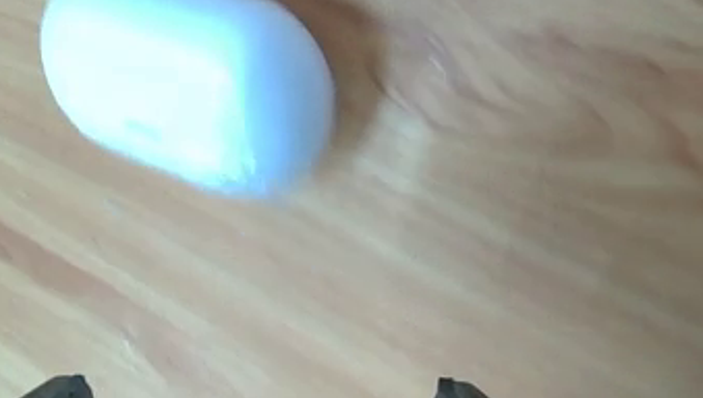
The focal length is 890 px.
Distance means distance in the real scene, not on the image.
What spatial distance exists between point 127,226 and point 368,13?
90mm

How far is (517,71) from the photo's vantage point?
161mm

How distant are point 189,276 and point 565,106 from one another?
103 millimetres

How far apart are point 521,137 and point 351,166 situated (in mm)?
37

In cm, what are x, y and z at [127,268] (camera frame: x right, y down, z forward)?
(-5.9, 1.8, 22.9)

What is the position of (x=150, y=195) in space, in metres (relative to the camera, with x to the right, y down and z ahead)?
(-0.049, 0.000, 0.216)

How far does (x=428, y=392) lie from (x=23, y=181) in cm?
12.5

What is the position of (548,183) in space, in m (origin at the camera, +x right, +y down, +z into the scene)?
(0.035, -0.002, 0.164)

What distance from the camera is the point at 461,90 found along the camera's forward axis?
0.167 metres

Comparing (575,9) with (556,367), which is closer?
(575,9)

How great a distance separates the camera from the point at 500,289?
17.6cm

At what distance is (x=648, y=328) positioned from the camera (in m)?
0.163

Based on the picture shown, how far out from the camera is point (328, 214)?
191 mm

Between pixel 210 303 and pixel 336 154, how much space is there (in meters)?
0.058

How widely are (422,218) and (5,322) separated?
0.153 meters

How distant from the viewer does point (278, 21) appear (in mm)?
164

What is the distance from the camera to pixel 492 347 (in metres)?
0.181

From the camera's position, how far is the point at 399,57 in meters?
0.171

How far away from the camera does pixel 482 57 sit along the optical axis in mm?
163
